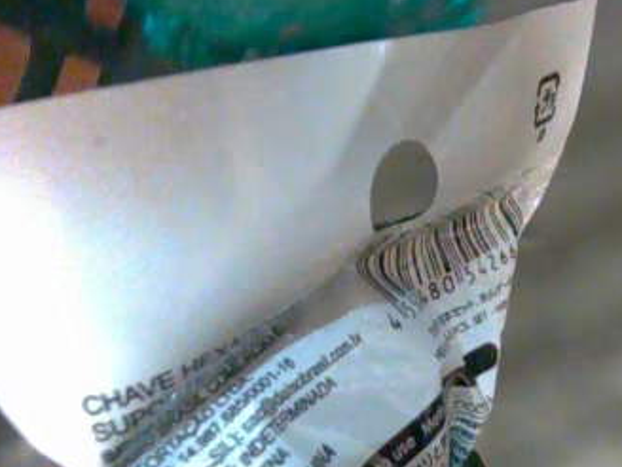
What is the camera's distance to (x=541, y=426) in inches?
6.29

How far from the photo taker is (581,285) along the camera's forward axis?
6.12 inches

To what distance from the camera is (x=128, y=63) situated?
16.5 cm

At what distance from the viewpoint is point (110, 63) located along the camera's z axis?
16.2 cm

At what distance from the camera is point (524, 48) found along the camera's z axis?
113mm

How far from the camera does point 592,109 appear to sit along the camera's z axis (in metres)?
0.153

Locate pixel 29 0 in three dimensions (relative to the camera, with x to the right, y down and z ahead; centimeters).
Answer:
(-5.5, -4.6, 13.6)

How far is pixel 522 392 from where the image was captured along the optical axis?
0.526ft

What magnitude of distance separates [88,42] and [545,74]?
0.104 metres

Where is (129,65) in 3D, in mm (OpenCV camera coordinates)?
(-44, -41, 165)

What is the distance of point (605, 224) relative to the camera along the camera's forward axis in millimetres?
153

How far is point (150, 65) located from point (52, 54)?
0.080 ft

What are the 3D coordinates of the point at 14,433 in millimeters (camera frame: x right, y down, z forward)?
(-83, 57, 187)

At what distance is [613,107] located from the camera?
0.151 m
